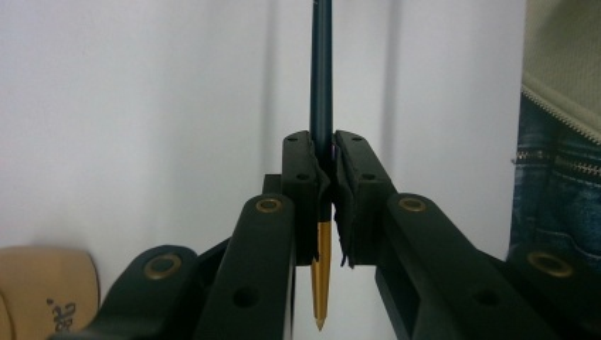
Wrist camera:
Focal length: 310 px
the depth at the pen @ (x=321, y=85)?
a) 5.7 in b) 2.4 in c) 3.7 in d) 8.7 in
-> c
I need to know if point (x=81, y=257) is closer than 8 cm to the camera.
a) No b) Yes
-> a
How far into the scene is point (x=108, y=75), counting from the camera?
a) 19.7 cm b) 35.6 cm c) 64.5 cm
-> a
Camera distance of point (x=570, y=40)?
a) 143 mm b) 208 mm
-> b
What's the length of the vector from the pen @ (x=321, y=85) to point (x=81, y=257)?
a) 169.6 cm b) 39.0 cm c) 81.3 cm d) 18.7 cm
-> d
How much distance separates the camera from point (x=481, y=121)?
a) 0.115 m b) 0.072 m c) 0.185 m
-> c
